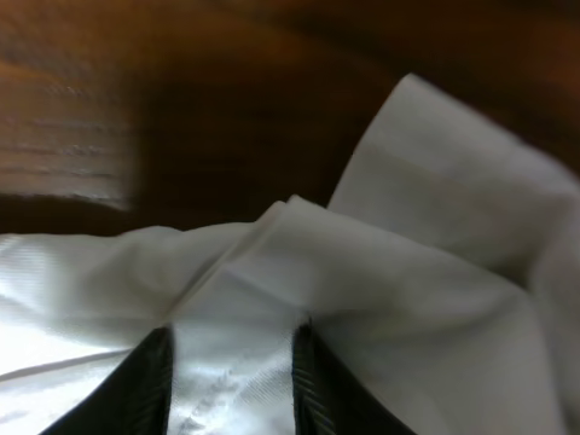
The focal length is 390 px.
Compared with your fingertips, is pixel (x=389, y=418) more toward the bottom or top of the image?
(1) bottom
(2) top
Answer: 1
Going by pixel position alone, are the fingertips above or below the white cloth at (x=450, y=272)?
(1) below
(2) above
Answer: 1
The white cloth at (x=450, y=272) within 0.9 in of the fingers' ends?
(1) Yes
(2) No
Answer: 2
